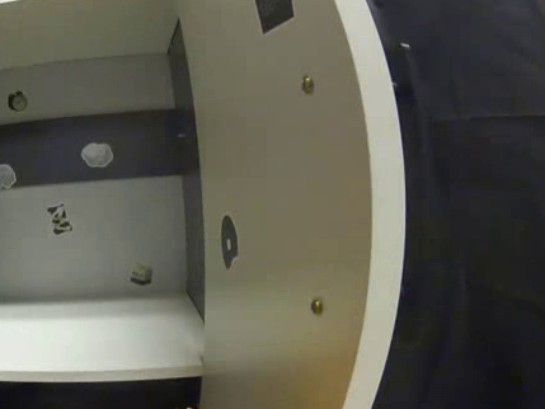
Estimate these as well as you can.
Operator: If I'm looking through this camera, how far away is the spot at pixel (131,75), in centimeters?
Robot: ~58.6 cm
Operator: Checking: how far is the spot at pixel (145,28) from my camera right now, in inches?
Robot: ~19.2 in
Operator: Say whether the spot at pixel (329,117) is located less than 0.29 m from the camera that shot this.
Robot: yes
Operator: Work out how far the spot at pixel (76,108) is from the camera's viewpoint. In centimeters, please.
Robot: ~55.9 cm
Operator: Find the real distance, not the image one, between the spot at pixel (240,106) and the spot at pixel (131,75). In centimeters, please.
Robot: ~42.5 cm
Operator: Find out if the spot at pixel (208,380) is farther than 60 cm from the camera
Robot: no
